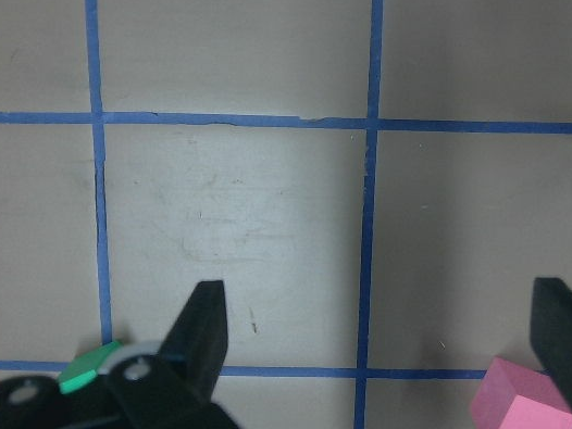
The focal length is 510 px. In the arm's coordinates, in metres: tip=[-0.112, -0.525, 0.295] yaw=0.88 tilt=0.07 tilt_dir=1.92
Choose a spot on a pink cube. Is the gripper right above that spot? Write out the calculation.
Pink cube: at (518, 396)
Spot straight below the gripper: (351, 160)
Error right in the picture ~ 0.135 m
Error up in the picture ~ -0.196 m
Picture right, in the arm's axes = (cos(yaw), sin(yaw)) = (cos(0.88), sin(0.88)) = (0.637, 0.771)
Picture up, in the arm's axes = (-sin(yaw), cos(yaw)) = (-0.771, 0.637)
Move = error right * picture right + error up * picture up = 0.135 * (0.637, 0.771) + (-0.196) * (-0.771, 0.637) = (0.237, -0.021) m
Target = tip + move = (-0.112, -0.525) + (0.237, -0.021) = (0.125, -0.546) m
Length of the move = sqrt(0.237**2 + (-0.021)**2) = 0.238 m
Lined up (within 0.02 m)? 0.238 >= 0.02, so no
